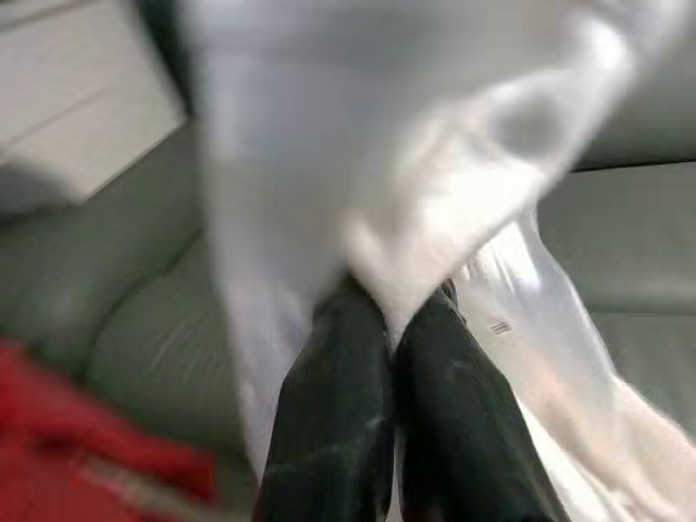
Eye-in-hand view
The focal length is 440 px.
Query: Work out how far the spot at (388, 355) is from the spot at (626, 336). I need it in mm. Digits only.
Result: 448
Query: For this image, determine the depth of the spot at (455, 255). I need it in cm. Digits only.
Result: 7.0
